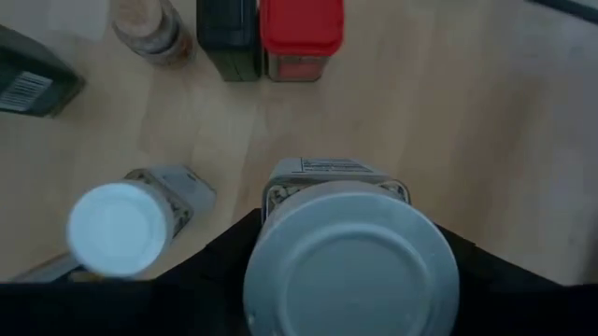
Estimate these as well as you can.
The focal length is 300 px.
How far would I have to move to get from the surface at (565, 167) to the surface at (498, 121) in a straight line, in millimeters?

approximately 80 mm

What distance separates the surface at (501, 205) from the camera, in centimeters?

approximately 27.5 cm

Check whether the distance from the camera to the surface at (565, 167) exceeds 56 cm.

nope

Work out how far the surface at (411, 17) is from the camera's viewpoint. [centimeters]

approximately 25.7 cm

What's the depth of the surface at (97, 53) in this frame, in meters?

approximately 0.237 m

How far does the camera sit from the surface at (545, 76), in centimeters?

approximately 27.2 cm

